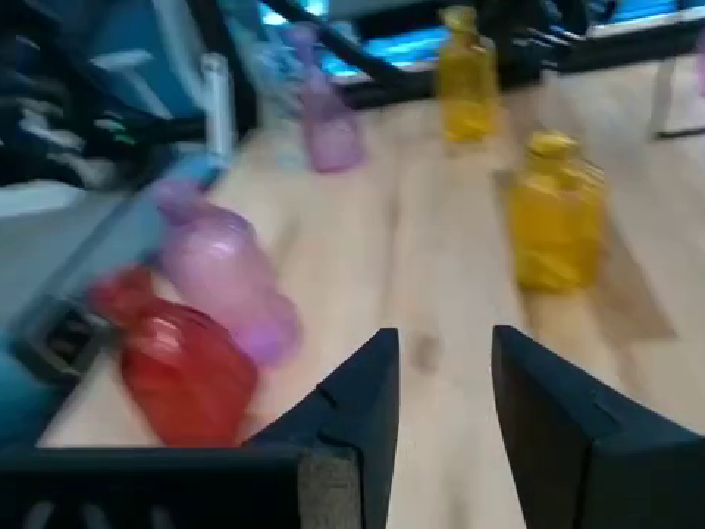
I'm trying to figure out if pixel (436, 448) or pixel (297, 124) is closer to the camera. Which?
Pixel (436, 448).
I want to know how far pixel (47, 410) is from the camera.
35.6 centimetres.
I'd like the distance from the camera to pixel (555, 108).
53.7 centimetres.
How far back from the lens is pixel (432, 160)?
50.9 centimetres.
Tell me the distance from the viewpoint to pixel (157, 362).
26.0 centimetres.
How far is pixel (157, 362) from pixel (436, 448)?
15.4 centimetres.
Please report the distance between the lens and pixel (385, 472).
8.0 centimetres.
